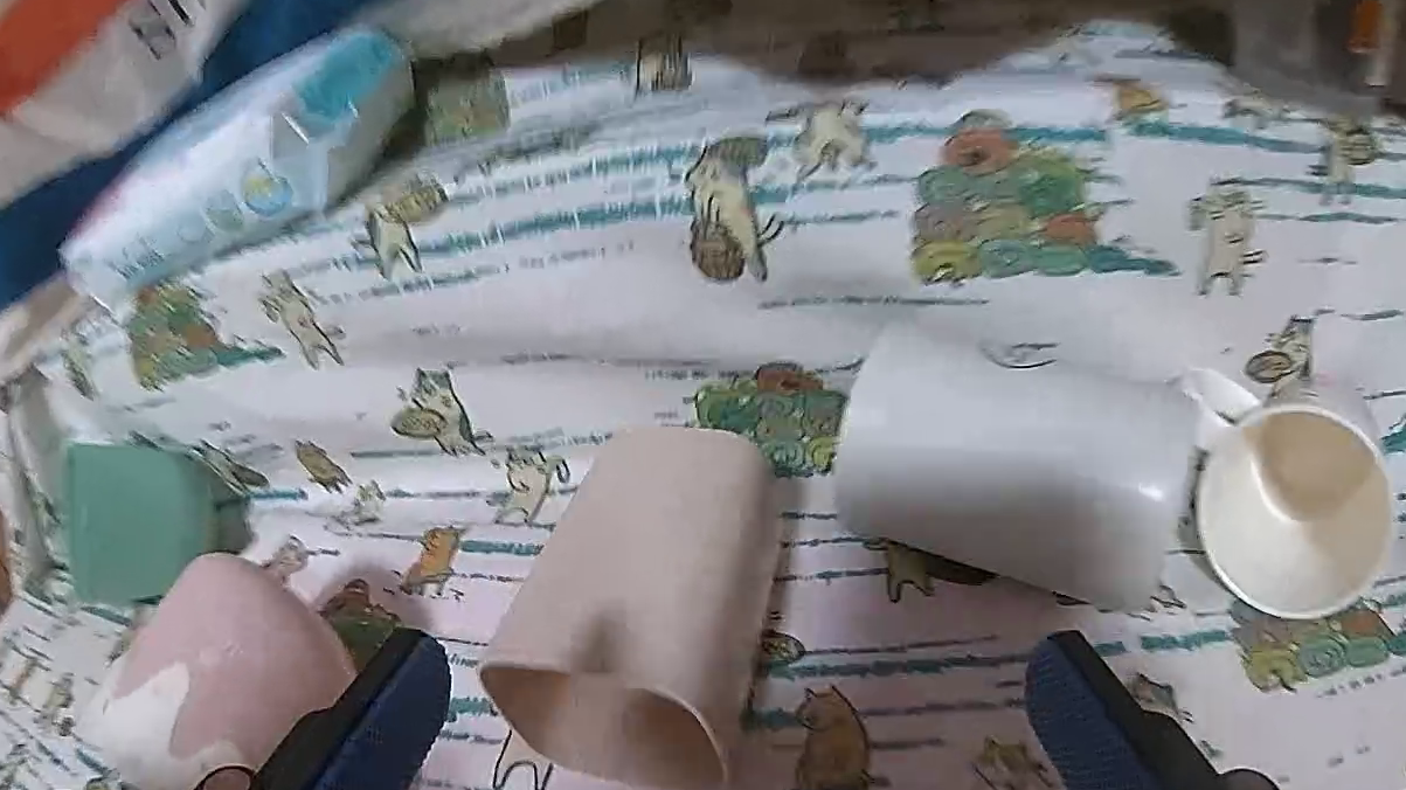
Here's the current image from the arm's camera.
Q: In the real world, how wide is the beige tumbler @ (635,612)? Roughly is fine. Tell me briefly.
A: Best guess: 7 cm.
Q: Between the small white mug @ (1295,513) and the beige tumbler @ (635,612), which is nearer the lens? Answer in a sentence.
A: It's the beige tumbler.
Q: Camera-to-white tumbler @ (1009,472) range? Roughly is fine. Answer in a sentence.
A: It's 21 cm away.
